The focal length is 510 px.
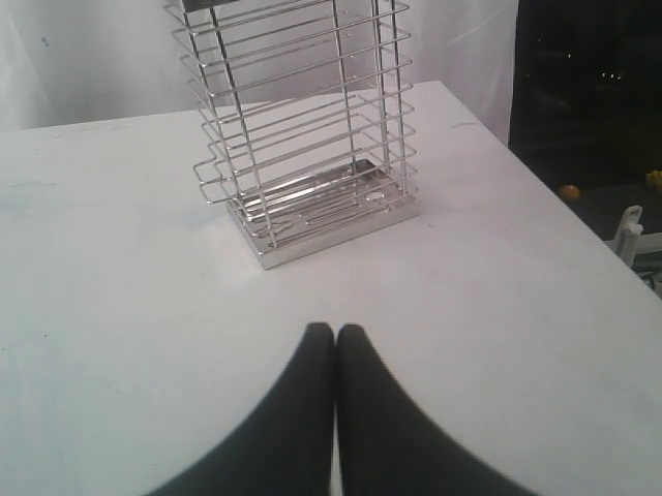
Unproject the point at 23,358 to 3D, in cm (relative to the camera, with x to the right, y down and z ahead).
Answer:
(-21.3, 9.1, 35.8)

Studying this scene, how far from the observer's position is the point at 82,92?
0.751 m

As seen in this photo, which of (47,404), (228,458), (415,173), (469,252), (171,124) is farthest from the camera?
(171,124)

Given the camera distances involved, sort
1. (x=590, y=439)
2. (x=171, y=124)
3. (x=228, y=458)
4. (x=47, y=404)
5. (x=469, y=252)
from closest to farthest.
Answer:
(x=228, y=458), (x=590, y=439), (x=47, y=404), (x=469, y=252), (x=171, y=124)

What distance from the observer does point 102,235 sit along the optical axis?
0.479 meters

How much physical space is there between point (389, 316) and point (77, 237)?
0.312 metres

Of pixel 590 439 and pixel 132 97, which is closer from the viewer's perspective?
pixel 590 439

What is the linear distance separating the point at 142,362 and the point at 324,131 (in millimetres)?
365

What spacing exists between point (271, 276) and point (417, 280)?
112 mm

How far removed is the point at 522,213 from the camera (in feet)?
1.405

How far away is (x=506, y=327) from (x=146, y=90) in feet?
2.090

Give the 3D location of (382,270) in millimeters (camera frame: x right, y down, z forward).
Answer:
(40, 33, 389)

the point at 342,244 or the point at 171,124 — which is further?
the point at 171,124

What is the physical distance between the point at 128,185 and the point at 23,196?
0.118 metres

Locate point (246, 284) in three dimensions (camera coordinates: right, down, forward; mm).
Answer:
(-64, 45, 393)

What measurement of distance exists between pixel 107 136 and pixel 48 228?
21.6 centimetres

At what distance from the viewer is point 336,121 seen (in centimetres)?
62.7

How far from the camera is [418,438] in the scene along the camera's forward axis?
0.233ft

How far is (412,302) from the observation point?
35.6 centimetres

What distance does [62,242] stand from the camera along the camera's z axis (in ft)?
1.565

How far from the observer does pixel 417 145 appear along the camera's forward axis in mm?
557

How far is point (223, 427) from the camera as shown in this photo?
0.291 meters

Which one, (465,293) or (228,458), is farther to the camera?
(465,293)
